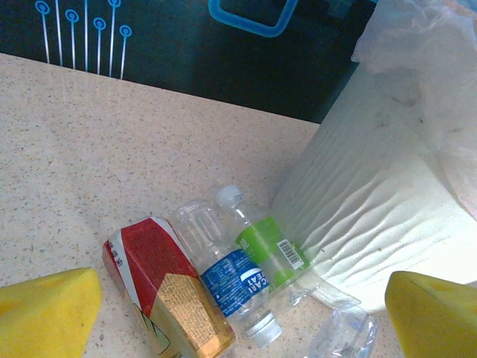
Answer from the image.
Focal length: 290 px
Query: Would turning the camera to the right make the red bottle located at (160, 287) drift toward the edge of the frame? Return JSON.
Result: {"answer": "yes"}
Query: To correct an aim that landed on the red bottle located at (160, 287) when the green bottle located at (270, 250) was the target, which way in the image should it move, right or left? Return JSON.
Result: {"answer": "right"}
